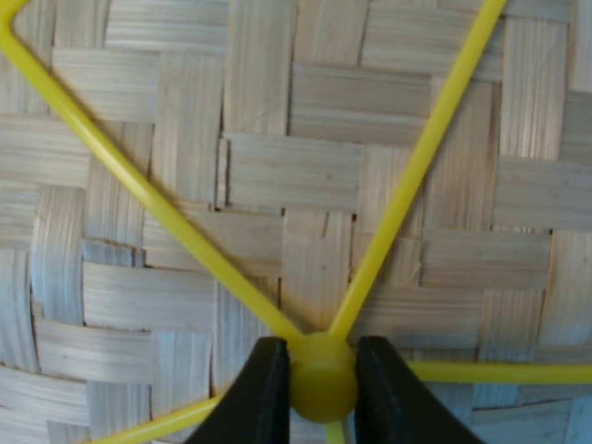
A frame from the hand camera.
> what's the real distance the surface at x=230, y=63 to the surface at x=78, y=134
Answer in cm. Roughly is fine. Don't use digits.
four centimetres
> Work out how far the surface at x=90, y=415 is from the woven lid seen at x=264, y=171. Answer in cm. Roughly is fine. Don't use digits.
seven centimetres
> Tell me how far into the scene the woven lid seen at x=264, y=171 sits, measured from the camera. Answer in cm. Roughly is fine. Don't use digits.
thirteen centimetres
> Estimate how far from the lens the surface at x=88, y=313 is. Answer in cm. Roughly is fine. Don't use digits.
fourteen centimetres
> How far does the surface at x=56, y=370 lie from the point of view of this shot, in cm? Roughly is fine. Don't use digits.
fourteen centimetres
> Estimate the camera's range to the surface at x=251, y=48. Answer in cm. Roughly is fine. Don't use digits.
thirteen centimetres
> How far is the surface at x=90, y=415 from me, looking through this camera, in cm? Roughly is fine. Don't use digits.
fourteen centimetres
